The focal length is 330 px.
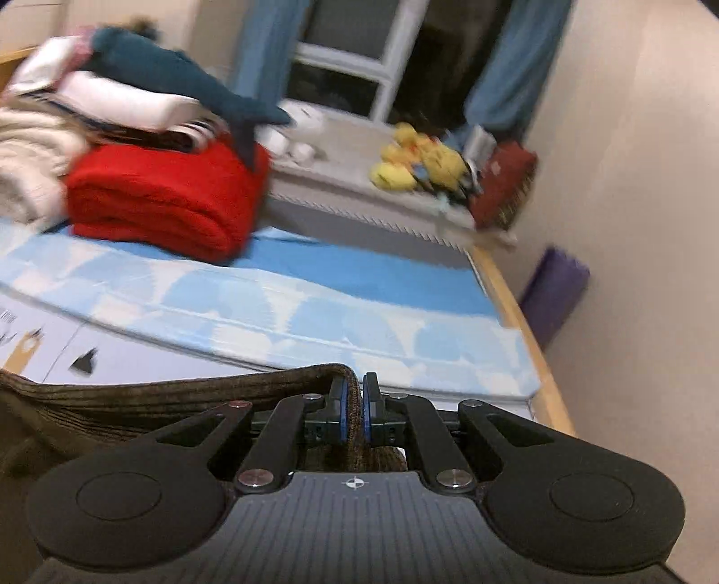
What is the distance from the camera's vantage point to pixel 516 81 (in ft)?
4.334

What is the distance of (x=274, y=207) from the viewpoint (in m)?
1.159

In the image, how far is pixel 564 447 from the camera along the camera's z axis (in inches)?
2.40

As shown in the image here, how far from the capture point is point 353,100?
1.802m

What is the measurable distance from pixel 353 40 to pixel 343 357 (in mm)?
1879

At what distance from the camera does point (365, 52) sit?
1600 mm

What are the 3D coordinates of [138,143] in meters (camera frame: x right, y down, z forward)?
(-0.603, -0.439, 0.714)

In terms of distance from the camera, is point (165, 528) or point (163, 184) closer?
point (165, 528)

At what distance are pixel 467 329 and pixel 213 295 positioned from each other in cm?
66.4

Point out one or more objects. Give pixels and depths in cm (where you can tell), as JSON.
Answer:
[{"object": "wall", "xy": [629, 179], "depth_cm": 84.9}, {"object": "pants", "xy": [135, 399]}]

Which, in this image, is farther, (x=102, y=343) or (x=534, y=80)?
(x=534, y=80)

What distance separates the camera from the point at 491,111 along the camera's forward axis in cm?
142.4

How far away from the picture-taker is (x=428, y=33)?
148.4cm

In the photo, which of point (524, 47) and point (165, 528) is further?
point (524, 47)

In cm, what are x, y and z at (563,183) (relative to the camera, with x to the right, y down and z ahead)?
(82.3, -47.0, 108.9)

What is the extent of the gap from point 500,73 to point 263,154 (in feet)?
4.343

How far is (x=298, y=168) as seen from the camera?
1.197 metres

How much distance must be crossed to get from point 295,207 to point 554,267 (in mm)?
985
